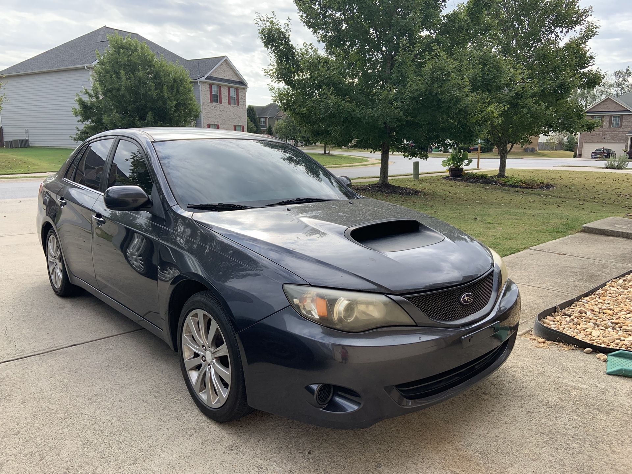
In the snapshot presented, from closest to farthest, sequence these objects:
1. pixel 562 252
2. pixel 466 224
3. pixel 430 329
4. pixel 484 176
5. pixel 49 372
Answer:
pixel 430 329 → pixel 49 372 → pixel 562 252 → pixel 466 224 → pixel 484 176

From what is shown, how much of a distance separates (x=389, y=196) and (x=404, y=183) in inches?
214

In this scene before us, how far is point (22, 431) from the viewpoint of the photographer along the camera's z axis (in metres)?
2.78

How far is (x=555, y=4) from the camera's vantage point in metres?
20.2

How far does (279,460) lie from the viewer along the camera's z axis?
2555mm

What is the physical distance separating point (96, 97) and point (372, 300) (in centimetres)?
2607

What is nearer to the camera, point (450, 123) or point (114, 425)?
point (114, 425)

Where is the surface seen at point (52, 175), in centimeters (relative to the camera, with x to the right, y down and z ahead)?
(-291, -68, 552)

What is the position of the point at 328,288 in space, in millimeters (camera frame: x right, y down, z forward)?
(61, 248, 2410)

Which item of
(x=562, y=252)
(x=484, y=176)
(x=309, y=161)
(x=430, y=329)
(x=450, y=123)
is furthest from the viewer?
(x=484, y=176)

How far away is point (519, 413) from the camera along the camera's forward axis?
3006 mm

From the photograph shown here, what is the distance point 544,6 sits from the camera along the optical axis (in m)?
20.3

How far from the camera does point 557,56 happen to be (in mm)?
19453

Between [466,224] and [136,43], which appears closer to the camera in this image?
[466,224]

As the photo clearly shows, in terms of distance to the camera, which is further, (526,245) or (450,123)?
(450,123)

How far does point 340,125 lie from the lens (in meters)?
14.9

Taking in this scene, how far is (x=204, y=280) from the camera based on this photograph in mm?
2770

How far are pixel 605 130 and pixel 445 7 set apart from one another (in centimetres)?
6110

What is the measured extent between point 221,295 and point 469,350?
1327 mm

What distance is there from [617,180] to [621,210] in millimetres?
13212

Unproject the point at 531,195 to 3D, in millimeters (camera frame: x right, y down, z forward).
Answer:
(7472, -1453, 17312)

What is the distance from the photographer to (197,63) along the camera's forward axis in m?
43.2

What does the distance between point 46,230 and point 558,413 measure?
493 centimetres
